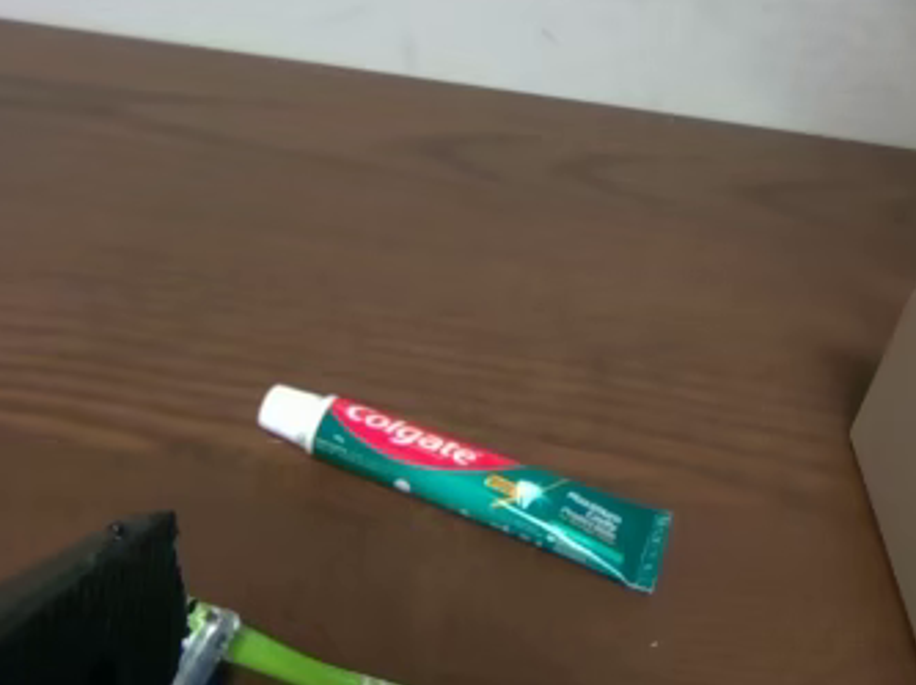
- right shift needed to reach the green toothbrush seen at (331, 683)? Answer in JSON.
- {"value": false}
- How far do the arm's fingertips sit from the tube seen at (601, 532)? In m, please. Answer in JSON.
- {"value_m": 0.211}
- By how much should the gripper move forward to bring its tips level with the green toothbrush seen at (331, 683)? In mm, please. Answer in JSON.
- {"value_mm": 90}
